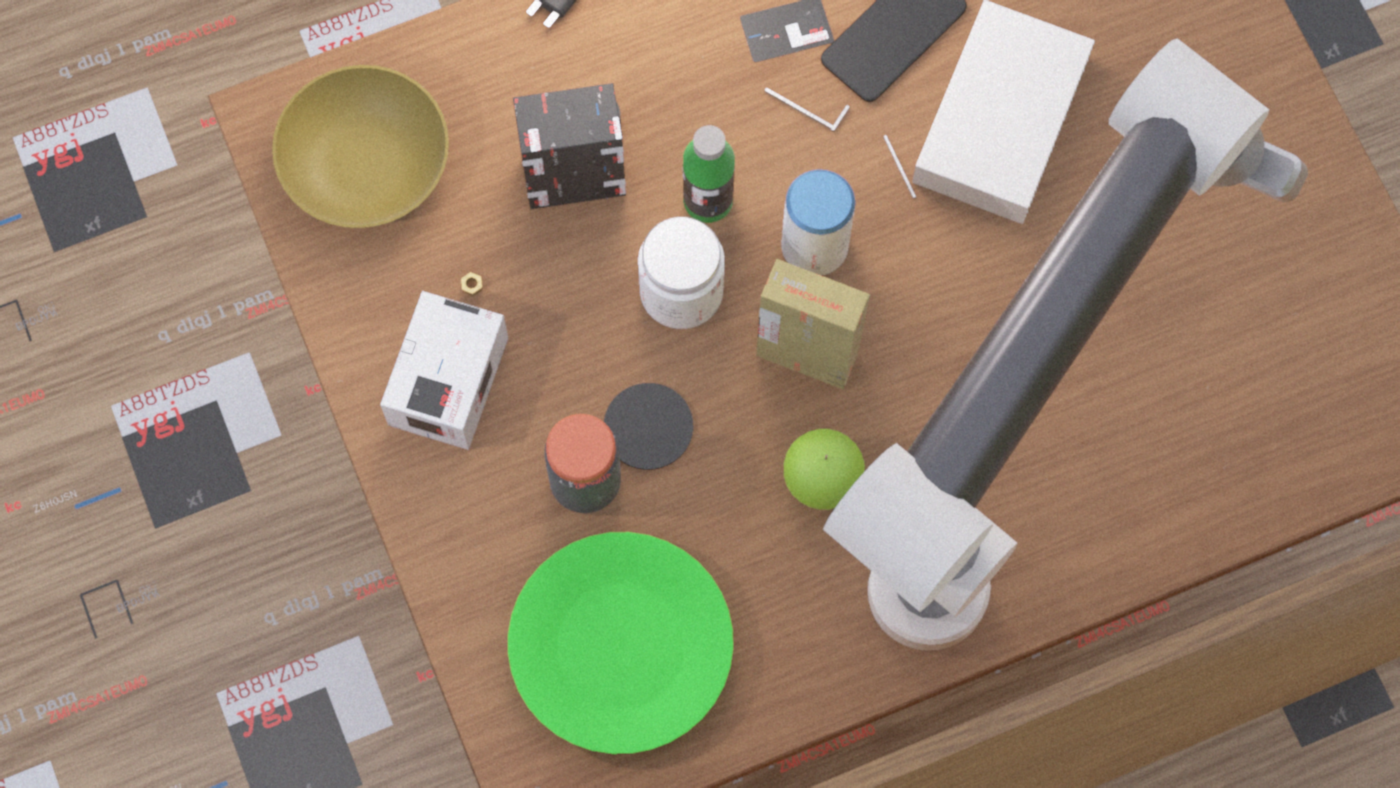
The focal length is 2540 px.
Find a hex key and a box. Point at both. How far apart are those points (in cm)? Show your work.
Hex key: pixel (809, 114), depth: about 255.0 cm
Box: pixel (445, 370), depth: about 240.0 cm
Difference in the image plane: about 43.6 cm
Depth difference = 255.0 - 240.0 = 15.0 cm
Total distance = sqrt(difference in the image plane^2 + depth difference^2) = sqrt(43.6^2 + 15.0^2) = 46.1 cm
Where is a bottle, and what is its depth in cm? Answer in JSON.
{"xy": [708, 175], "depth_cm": 241.2}
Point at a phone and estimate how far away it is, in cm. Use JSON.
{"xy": [888, 42], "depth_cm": 257.0}
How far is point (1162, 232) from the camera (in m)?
2.518
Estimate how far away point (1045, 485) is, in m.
2.439
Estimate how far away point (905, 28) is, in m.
2.575
